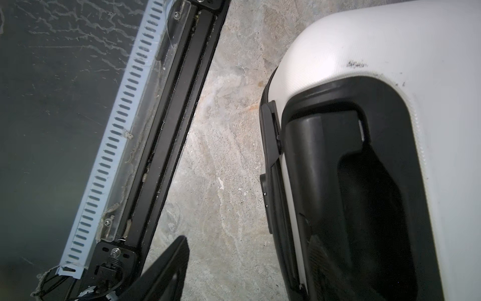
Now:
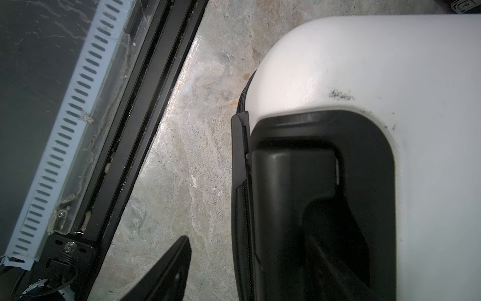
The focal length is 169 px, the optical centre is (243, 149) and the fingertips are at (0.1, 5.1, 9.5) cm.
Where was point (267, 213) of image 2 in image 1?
[305, 169]
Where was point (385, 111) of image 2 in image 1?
[394, 72]
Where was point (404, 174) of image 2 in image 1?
[417, 123]
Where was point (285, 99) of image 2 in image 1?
[311, 75]
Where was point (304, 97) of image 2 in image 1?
[326, 70]
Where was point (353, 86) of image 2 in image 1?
[365, 56]
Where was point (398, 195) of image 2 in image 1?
[415, 140]
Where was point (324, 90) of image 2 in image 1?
[342, 62]
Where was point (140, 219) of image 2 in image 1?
[174, 223]
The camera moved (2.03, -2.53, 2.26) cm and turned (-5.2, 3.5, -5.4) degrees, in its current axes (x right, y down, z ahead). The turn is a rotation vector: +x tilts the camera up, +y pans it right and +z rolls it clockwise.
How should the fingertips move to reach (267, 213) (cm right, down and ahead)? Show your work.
Match in image 1: (305, 169)
Lens distortion: small
With the camera's turn undone = (305, 169) rotated by (5.2, -3.5, 5.4) degrees = (292, 158)
Shift in y = 158 - 213 = -55 px
Pixels from centre = 158 - 149 = 9 px
Depth = (focal length × move down - pixels from centre × move ahead) / shift = (169 × (-2.53) - 9 × 2.26) / (-55) = (-427.57 - 20.34) / (-55) = -447.91 / (-55) = 8.1 cm
Right of the camera ≈ 1.1 cm
Down from the camera ≈ 2.9 cm
From the fingertips = (right, down, depth) - fingertips = (1.1, 2.9, 8.1) - (0.1, 5.1, 9.5) = (1.0, -2.2, -1.4) cm
Between the fingers? no
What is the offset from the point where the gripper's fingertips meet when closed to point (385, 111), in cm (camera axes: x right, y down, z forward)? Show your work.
Match in image 1: (394, 72)
Lens distortion: small, but non-square pixels can throw off triangulation
Estimated depth ≈ 8.5 cm
Right of the camera = (x - centre x) × depth / focal length = (385 - 243) × 8.5 / 169 = 7.1 cm
Down from the camera = (y - centre y) × depth / focal length = (111 - 149) × 8.5 / 169 = -1.9 cm
From the fingertips = (right, down, depth) - fingertips = (7.1, -1.9, 8.5) - (0.1, 5.1, 9.5) = (7.0, -7.0, -1.0) cm
Between the fingers? no
